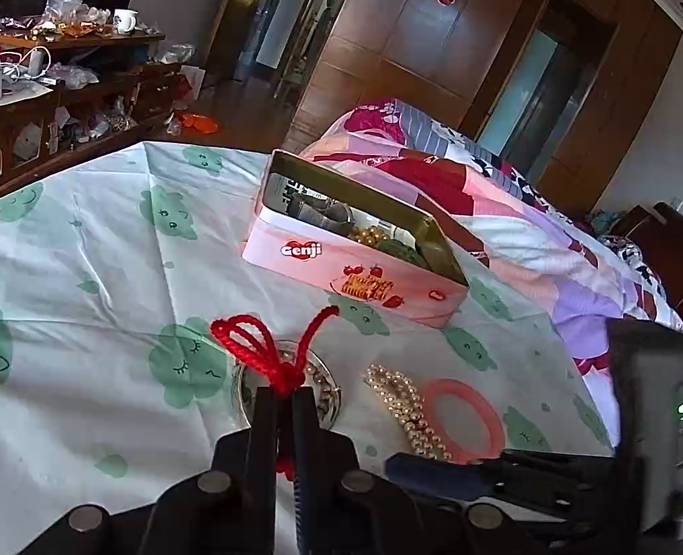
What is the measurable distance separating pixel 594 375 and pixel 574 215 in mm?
2701

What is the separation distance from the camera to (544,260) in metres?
0.808

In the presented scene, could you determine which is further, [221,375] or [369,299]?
[369,299]

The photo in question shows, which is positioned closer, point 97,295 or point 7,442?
point 7,442

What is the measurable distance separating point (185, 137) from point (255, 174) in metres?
1.825

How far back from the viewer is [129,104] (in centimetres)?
149.4

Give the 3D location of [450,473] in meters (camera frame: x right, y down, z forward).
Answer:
(0.056, 0.094, 0.182)

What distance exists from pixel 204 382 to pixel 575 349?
2.593ft

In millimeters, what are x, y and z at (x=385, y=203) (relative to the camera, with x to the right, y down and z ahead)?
(50, -81, 457)

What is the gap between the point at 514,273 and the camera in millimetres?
728

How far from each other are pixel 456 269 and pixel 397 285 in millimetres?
81

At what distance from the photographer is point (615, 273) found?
1.211 metres

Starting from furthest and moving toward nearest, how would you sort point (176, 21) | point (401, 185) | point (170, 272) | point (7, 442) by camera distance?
point (176, 21) > point (401, 185) > point (170, 272) > point (7, 442)

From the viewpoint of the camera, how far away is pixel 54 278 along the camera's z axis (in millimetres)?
195

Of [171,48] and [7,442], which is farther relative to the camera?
[171,48]

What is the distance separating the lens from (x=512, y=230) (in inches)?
34.49

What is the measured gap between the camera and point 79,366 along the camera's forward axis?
0.164 metres

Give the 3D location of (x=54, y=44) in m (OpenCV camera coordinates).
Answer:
(-0.810, -0.714, 0.861)

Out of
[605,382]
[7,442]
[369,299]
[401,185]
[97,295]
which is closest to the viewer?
[7,442]

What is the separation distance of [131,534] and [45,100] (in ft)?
4.387

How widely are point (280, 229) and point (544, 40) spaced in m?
4.061

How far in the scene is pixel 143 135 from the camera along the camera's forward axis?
1736 mm

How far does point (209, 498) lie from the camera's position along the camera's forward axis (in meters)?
0.068
